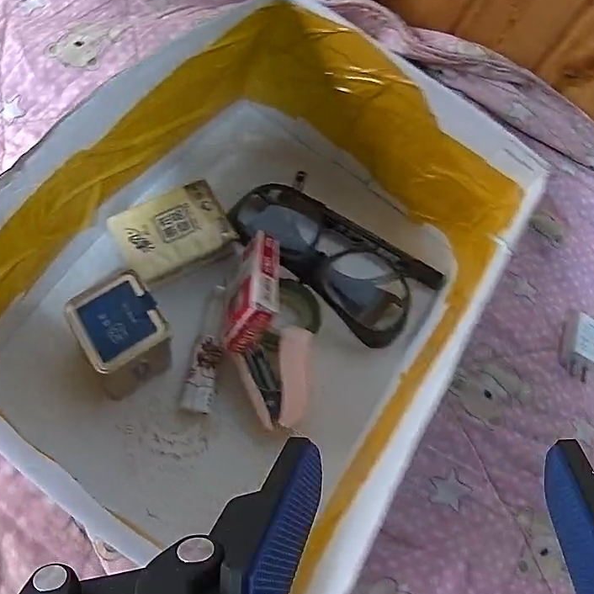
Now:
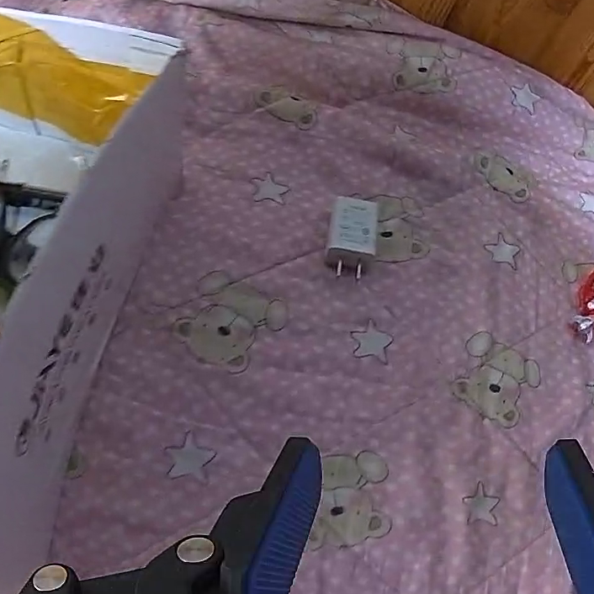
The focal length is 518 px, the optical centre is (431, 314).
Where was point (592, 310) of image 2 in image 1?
out of view
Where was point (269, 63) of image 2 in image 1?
hidden
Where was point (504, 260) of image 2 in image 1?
out of view
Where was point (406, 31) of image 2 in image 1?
out of view
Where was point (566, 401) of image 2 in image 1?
out of view
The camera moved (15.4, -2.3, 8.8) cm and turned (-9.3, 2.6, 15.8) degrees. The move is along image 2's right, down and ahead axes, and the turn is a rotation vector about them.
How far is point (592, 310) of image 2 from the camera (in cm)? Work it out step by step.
In image 1: out of view, so can't triangulate
Depth ~ 38.9 cm
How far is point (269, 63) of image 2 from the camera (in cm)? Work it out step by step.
In image 1: hidden, so can't triangulate
Depth ~ 36.7 cm
